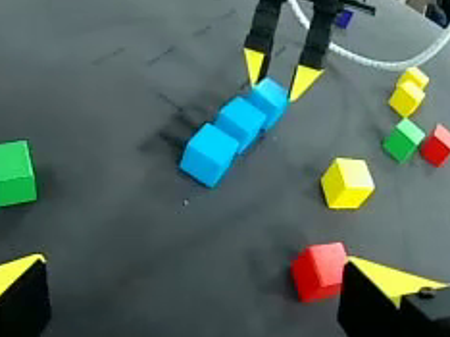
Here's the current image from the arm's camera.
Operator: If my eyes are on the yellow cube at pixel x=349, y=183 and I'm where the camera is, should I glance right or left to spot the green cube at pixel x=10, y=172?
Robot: Left
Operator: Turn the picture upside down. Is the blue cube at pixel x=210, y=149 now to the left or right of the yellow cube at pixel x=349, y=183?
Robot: Right
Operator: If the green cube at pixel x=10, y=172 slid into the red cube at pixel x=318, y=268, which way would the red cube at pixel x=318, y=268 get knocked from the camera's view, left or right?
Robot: Right
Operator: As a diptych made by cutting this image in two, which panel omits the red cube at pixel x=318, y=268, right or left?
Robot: Left
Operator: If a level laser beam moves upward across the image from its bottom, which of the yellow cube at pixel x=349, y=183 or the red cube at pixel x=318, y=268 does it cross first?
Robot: The red cube
